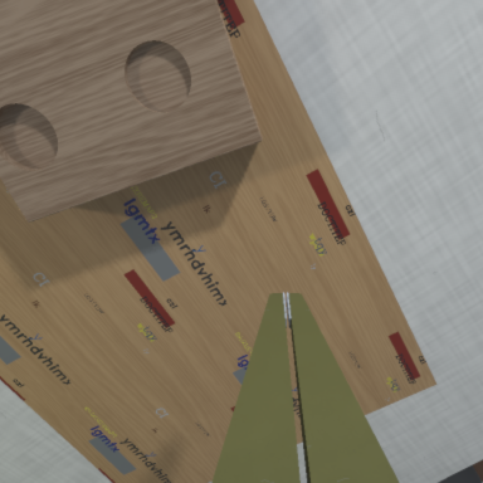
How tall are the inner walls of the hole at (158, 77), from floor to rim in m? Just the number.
0.004
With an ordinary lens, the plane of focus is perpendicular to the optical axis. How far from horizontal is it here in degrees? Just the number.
21
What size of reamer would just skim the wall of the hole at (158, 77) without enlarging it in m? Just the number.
0.033
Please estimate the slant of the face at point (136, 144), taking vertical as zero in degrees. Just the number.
90
